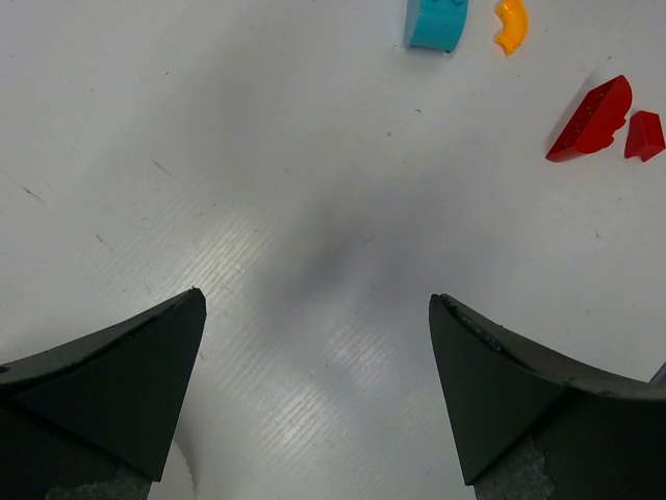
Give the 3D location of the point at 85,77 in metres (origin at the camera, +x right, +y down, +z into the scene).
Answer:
(-0.167, -0.119, 0.273)

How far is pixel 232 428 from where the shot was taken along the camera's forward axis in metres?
0.285

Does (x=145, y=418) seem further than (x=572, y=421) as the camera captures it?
Yes

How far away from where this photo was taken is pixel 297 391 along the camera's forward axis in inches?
11.38

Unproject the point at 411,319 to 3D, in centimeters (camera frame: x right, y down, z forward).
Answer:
(5.8, 4.8, 29.6)

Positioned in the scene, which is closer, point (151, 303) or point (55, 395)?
point (55, 395)

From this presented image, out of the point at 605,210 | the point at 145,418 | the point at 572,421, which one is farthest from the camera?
the point at 605,210

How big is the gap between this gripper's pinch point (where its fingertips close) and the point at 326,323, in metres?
0.145

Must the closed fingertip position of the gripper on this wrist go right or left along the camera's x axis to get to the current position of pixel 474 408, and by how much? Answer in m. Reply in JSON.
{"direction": "right", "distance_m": 0.043}

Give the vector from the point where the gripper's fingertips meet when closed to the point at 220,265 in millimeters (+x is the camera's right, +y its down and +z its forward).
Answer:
(-71, -9, 134)

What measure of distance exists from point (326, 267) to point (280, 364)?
7.6 centimetres

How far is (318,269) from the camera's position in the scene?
290 millimetres

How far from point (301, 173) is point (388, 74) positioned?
0.315 ft

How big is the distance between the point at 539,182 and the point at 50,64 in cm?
35.5

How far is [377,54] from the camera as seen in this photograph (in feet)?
0.958

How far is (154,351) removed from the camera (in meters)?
0.110

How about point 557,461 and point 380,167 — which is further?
point 380,167

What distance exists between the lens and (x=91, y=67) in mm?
273

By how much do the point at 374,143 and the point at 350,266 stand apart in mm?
90

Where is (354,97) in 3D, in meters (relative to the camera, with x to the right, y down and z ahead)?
(0.016, -0.111, 0.291)

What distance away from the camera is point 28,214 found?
0.271 metres

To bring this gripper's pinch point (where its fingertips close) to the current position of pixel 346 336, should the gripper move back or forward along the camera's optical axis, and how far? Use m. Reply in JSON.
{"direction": "forward", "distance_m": 0.143}

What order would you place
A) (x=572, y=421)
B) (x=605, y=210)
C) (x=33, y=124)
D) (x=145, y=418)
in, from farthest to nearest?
(x=605, y=210) > (x=33, y=124) > (x=145, y=418) > (x=572, y=421)

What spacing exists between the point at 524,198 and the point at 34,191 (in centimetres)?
34.6

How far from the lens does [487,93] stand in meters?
0.300

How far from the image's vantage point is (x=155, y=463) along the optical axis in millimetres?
112

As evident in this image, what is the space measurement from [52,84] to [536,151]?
0.346 meters
